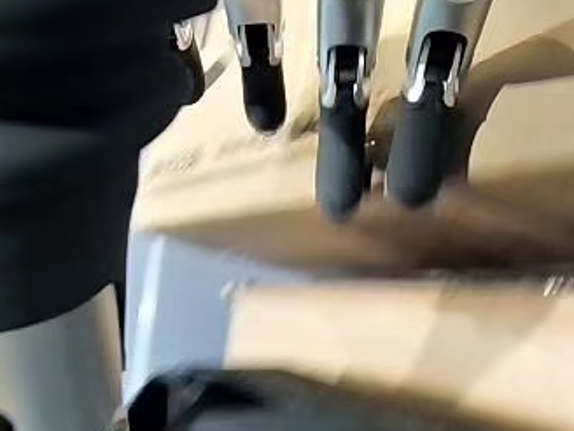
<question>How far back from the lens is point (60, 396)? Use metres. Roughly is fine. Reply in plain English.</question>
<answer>The depth of point (60, 396) is 0.07 m.</answer>
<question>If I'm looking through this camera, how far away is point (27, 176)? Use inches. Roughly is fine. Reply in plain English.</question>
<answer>The z-distance from the camera to point (27, 176) is 2 in.</answer>
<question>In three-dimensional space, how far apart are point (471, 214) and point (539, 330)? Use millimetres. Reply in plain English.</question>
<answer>Straight-line distance, point (471, 214) to point (539, 330): 37 mm.</answer>
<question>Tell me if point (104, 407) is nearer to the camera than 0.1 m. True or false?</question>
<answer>True.</answer>
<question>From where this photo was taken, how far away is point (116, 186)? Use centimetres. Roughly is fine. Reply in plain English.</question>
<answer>The camera is separated from point (116, 186) by 6 cm.</answer>
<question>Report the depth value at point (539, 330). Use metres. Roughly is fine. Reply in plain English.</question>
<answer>From the viewpoint of this photo, point (539, 330) is 0.15 m away.</answer>
